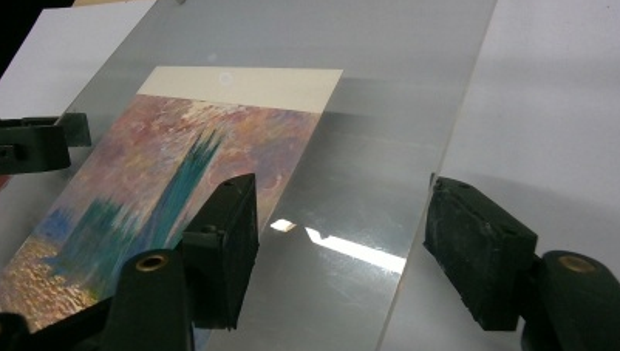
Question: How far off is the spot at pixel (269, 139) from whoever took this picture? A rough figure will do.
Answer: 131 mm

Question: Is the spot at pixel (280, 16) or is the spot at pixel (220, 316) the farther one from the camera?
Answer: the spot at pixel (280, 16)

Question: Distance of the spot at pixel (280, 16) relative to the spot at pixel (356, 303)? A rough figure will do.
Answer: 174 mm

